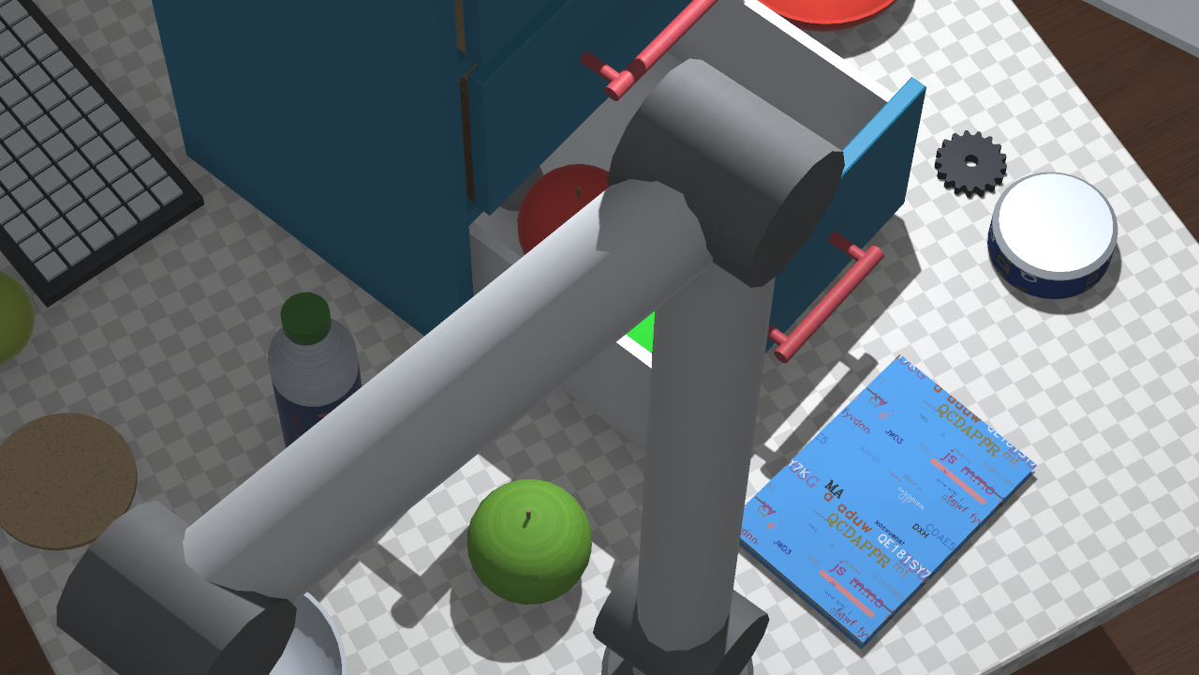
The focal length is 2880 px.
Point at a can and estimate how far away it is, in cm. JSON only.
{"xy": [1052, 235], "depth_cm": 194.1}
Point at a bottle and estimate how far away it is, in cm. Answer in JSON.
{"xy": [310, 365], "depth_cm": 177.0}
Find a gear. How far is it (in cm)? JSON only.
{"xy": [966, 174], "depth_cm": 199.4}
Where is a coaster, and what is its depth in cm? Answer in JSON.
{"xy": [64, 481], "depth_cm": 188.3}
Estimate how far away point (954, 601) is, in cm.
185.1
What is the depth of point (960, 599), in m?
1.85
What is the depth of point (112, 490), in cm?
188.0
